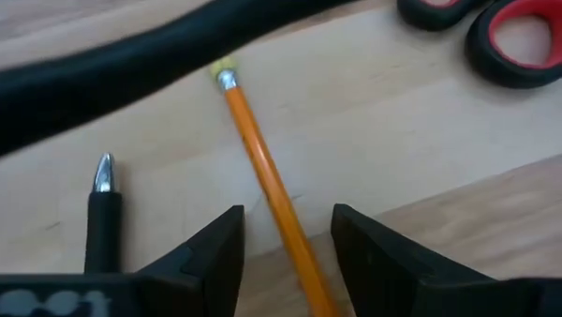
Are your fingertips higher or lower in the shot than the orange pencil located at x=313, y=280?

higher

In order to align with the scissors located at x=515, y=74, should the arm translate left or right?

right

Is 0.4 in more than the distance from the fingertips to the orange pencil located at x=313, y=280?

no

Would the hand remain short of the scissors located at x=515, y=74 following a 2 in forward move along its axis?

no

